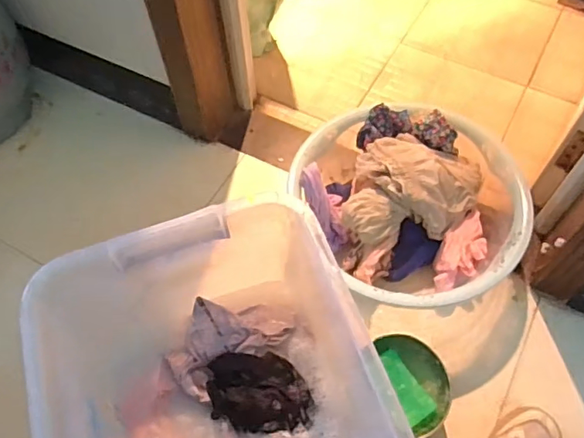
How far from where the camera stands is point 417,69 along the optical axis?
1160 mm

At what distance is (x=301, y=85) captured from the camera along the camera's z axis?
45.37 inches

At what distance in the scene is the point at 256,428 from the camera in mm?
685

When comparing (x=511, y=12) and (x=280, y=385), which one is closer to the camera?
(x=280, y=385)

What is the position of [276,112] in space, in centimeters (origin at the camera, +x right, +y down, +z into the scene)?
(-3.2, -22.5, 110.0)

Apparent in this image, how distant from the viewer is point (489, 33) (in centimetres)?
124.2

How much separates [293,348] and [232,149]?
464 millimetres

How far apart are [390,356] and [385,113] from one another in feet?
1.333

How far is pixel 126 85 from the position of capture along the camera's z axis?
1.045 metres

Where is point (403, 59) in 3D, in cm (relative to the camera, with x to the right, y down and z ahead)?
(25.2, -35.9, 118.1)

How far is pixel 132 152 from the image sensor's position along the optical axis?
3.546ft

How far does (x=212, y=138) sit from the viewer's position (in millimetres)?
1044

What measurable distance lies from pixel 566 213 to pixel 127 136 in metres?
0.837

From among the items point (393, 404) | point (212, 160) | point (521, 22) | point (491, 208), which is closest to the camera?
point (393, 404)

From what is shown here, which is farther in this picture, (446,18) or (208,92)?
(446,18)

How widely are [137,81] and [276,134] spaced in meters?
0.291

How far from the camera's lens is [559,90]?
1.079 metres

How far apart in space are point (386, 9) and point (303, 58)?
26.6 centimetres

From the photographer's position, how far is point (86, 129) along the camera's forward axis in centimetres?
109.8

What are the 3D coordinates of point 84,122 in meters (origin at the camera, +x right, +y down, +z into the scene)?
(-0.438, -0.203, 1.106)

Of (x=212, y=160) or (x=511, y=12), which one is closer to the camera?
(x=212, y=160)

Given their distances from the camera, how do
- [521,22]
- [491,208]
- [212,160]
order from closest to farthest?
[491,208], [212,160], [521,22]

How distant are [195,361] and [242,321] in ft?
0.277
